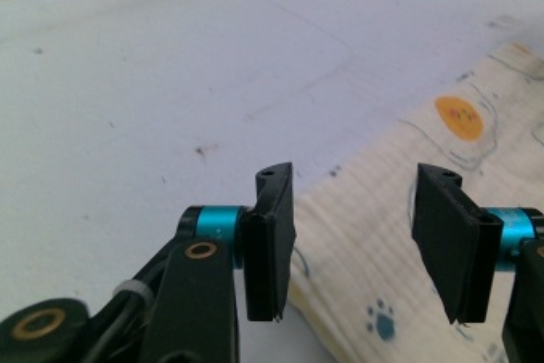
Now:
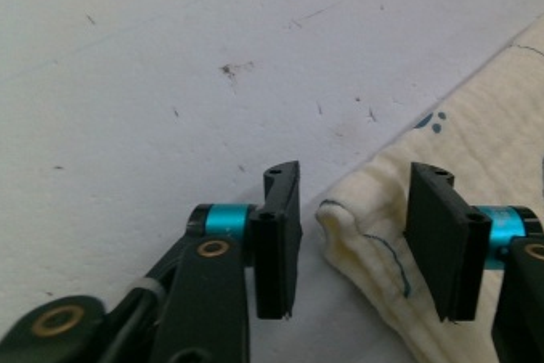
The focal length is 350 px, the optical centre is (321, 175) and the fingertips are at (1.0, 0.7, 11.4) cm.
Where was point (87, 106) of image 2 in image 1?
[105, 179]
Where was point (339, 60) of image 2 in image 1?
[278, 139]
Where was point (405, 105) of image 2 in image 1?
[322, 165]
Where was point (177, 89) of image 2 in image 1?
[165, 165]
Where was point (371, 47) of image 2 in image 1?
[302, 128]
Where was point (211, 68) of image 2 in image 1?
[189, 150]
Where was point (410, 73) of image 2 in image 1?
[328, 143]
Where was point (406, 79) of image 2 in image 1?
[326, 148]
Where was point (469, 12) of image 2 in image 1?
[378, 98]
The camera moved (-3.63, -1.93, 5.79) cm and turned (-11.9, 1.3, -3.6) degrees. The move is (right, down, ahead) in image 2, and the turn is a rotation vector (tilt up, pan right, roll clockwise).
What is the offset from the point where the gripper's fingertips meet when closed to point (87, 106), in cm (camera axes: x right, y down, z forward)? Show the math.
Same point in image 1: (105, 179)
Lens distortion: small
Corrected for the turn = (105, 179) rotated by (11.9, -1.3, 3.6) degrees = (91, 90)
Shift in y = 90 − 106 = -16 px
Pixels from centre = 90 − 175 = -85 px
Depth = (focal length × move down − pixels from centre × move ahead) / shift = (350 × (-1.93) − (-85) × 5.79) / (-16) = (-675.5 − (-492.15)) / (-16) = -183.35 / (-16) = 11.5 cm
Right of the camera = (x − centre x) × depth / focal length = (87 − 321) × 11.5 / 350 = -7.7 cm
Down from the camera = (y − centre y) × depth / focal length = (106 − 175) × 11.5 / 350 = -2.3 cm
From the fingertips = (right, down, depth) − fingertips = (-7.7, -2.3, 11.5) − (1.0, 0.7, 11.4) = (-8.7, -3.0, 0.1) cm
Is that point where the fingertips would close? no
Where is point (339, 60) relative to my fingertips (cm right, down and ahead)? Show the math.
Same point in image 1: (278, 139)
Lens distortion: small
Corrected for the turn = (278, 139) rotated by (11.9, -1.3, 3.6) degrees = (273, 60)
Shift in x = 273 − 339 = -66 px
Pixels from centre = 273 − 321 = -48 px
Depth = (focal length × move right − pixels from centre × move ahead) / shift = (350 × (-3.63) − (-48) × 5.79) / (-66) = (-1270.5 − (-277.92)) / (-66) = -992.58 / (-66) = 15.0 cm
Right of the camera = (x − centre x) × depth / focal length = (339 − 321) × 15.0 / 350 = 0.8 cm
Down from the camera = (y − centre y) × depth / focal length = (60 − 175) × 15.0 / 350 = -4.9 cm
From the fingertips = (right, down, depth) − fingertips = (0.8, -4.9, 15.0) − (1.0, 0.7, 11.4) = (-0.2, -5.6, 3.6) cm
Is that point where the fingertips would close? no
